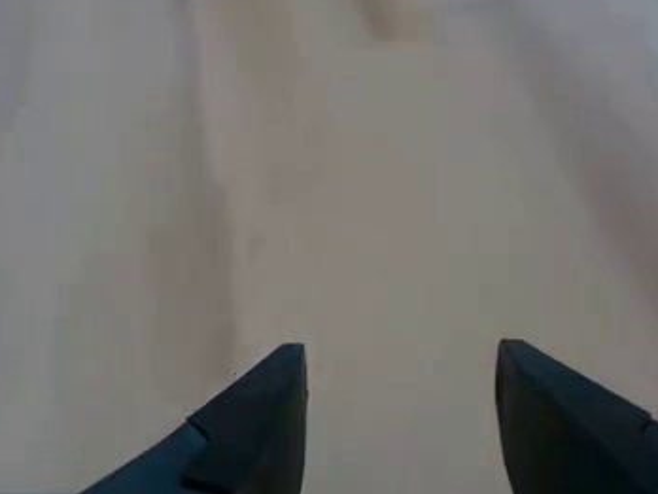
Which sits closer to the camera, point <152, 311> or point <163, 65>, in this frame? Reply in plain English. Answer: Between point <163, 65> and point <152, 311>, the nearer to the camera turns out to be point <152, 311>.
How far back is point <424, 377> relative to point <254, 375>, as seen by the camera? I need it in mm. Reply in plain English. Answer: With point <254, 375> set to zero depth, point <424, 377> sits at 60 millimetres.
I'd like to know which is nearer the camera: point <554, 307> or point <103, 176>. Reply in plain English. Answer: Looking at point <554, 307> and point <103, 176>, what sits nearer the lens is point <554, 307>.
